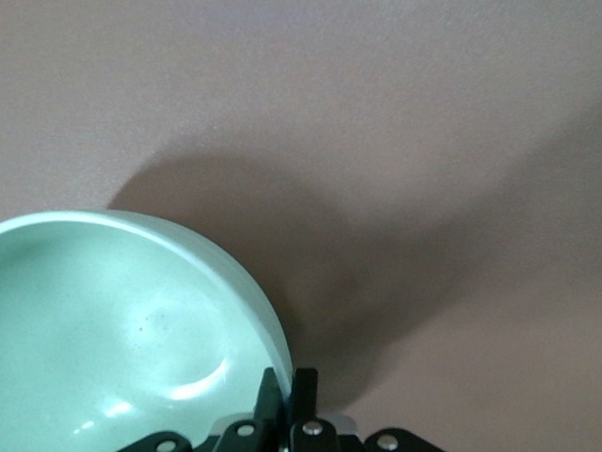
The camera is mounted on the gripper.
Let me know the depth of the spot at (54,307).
18.6 centimetres

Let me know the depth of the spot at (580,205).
15.5 centimetres

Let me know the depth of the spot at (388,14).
15.0 centimetres

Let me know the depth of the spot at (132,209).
18.7 centimetres

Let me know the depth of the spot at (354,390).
19.1 centimetres

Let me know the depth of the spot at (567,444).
18.0 centimetres

